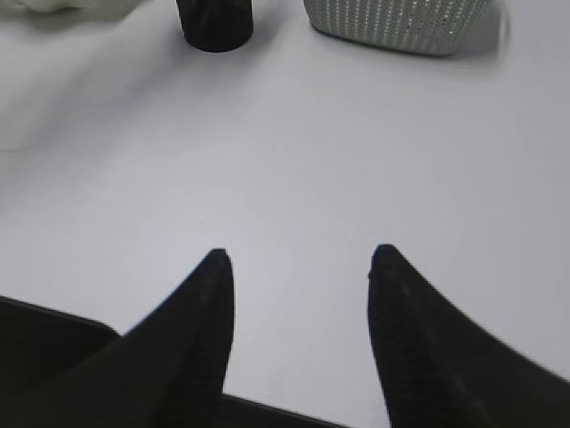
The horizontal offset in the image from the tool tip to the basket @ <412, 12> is 0.110 m to the right.
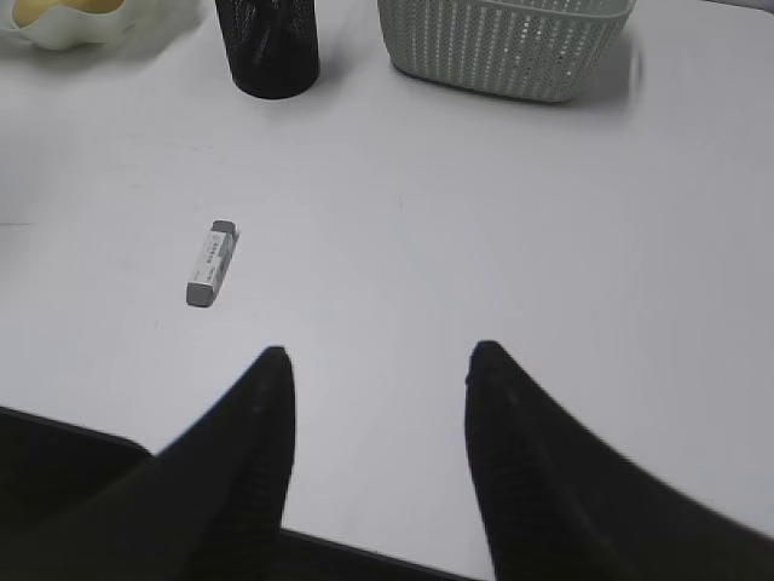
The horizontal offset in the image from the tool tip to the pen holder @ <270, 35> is 0.078 m to the left.
